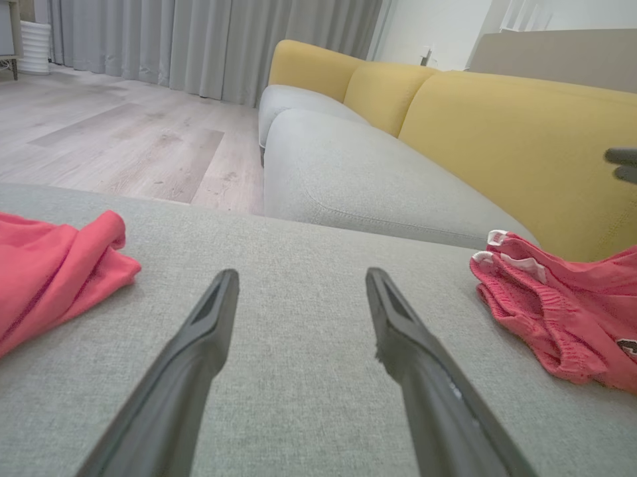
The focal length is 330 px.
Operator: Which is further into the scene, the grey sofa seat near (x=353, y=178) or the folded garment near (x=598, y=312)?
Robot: grey sofa seat
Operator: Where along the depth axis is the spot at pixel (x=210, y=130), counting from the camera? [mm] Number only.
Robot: 2146
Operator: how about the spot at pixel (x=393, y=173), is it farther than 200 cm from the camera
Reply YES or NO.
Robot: NO
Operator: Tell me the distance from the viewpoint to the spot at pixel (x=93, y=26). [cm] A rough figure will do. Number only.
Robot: 289
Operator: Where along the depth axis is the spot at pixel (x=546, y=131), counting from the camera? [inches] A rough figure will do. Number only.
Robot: 33
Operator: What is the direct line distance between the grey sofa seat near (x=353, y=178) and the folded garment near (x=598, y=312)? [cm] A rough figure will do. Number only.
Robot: 49
